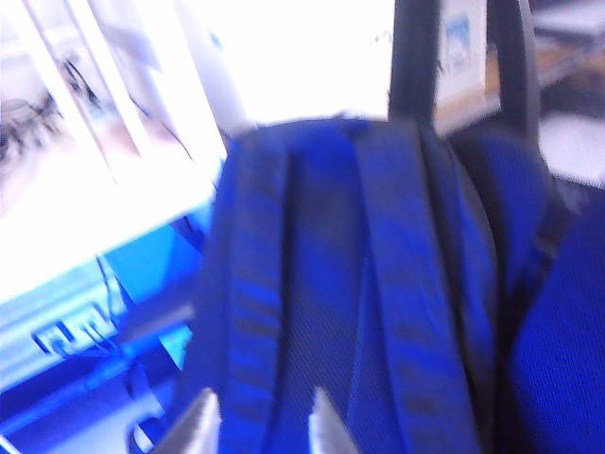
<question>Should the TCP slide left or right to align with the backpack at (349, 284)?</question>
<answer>Right</answer>
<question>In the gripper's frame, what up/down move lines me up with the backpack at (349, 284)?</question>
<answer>180 mm down</answer>
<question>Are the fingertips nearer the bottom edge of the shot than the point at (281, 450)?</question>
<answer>No</answer>
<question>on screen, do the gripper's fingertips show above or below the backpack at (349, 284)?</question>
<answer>Below</answer>
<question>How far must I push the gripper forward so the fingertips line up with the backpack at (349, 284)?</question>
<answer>Approximately 259 mm</answer>
